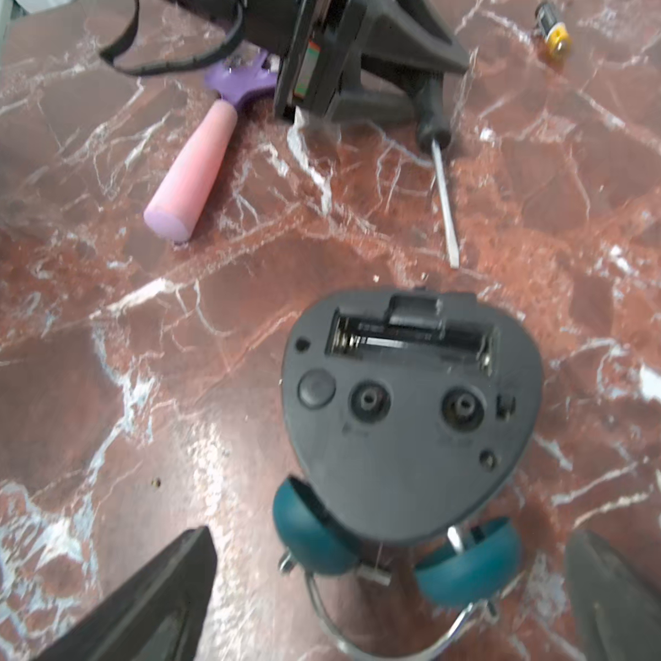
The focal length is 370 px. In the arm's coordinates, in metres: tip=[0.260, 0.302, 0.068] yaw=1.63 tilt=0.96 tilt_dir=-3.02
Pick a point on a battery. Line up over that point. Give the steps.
Battery: pixel (558, 31)
Where the gripper would land: (390, 544)
Gap right in the image: about 0.116 m
Gap up in the image: about 0.304 m
Image right, in the arm's axes = (cos(yaw), sin(yaw)) = (cos(1.63), sin(1.63)) = (-0.059, 0.998)
Image up, in the arm's axes = (-sin(yaw), cos(yaw)) = (-0.998, -0.059)
Move = gap right * image right + gap up * image up = 0.116 * (-0.059, 0.998) + 0.304 * (-0.998, -0.059) = (-0.310, 0.098) m
Goal = tip + move = (0.260, 0.302) + (-0.310, 0.098) = (-0.050, 0.400) m
Length of the move = sqrt((-0.310)^2 + 0.098^2) = 0.325 m
Lined up before the move (within 0.02 m)? 0.325 >= 0.02, so no
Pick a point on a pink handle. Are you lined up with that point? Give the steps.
Pink handle: pixel (175, 205)
Where the gripper would land: (390, 544)
Gap right in the image: about -0.128 m
Gap up in the image: about 0.160 m
Image right, in the arm's axes = (cos(yaw), sin(yaw)) = (cos(1.63), sin(1.63)) = (-0.059, 0.998)
Image up, in the arm's axes = (-sin(yaw), cos(yaw)) = (-0.998, -0.059)
Move = gap right * image right + gap up * image up = -0.128 * (-0.059, 0.998) + 0.160 * (-0.998, -0.059) = (-0.152, -0.137) m
Goal = tip + move = (0.260, 0.302) + (-0.152, -0.137) = (0.108, 0.165) m
Length of the move = sqrt((-0.152)^2 + (-0.137)^2) = 0.205 m
Lined up (within 0.02 m)? 0.205 >= 0.02, so no
